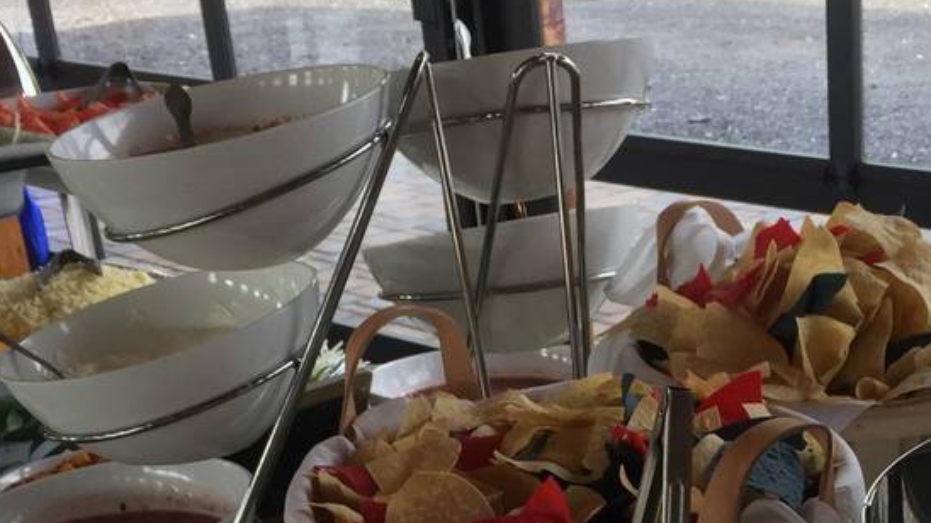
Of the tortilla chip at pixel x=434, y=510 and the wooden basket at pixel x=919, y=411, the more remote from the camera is the wooden basket.
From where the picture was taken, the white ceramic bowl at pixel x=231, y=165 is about 5.4 ft away.
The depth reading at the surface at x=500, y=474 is 5.1 ft.
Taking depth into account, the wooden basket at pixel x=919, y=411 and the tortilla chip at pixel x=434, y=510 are 1.3 ft apart.
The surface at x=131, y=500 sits 6.3 ft from the camera.
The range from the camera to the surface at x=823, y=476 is 4.9 ft.
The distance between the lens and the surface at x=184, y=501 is 6.3 ft.
